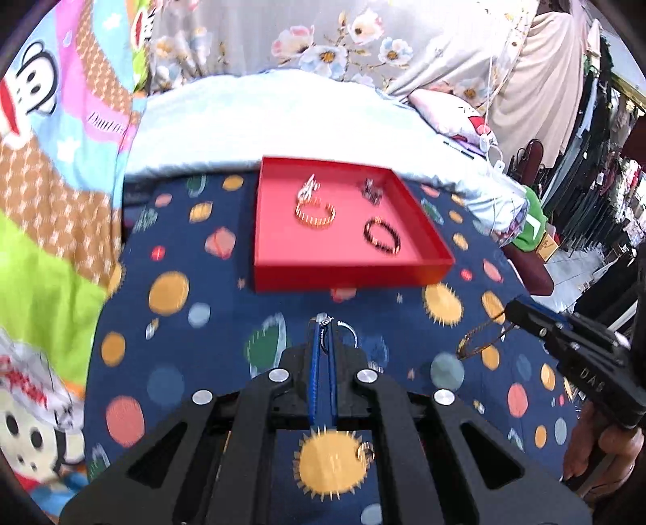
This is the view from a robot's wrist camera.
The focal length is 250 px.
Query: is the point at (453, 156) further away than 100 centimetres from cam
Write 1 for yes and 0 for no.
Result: 0
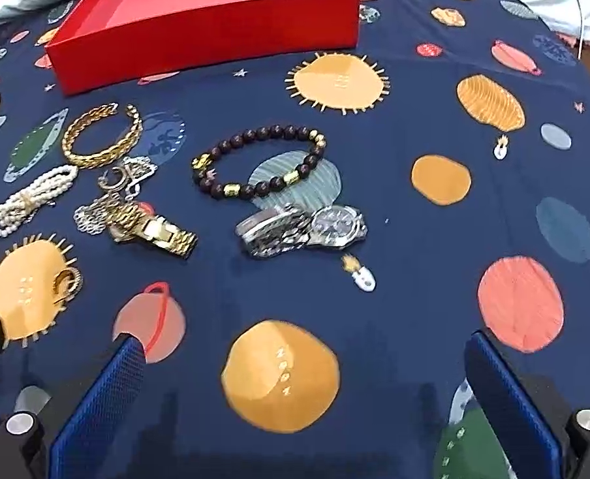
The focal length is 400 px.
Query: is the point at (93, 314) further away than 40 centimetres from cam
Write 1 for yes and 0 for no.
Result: 0
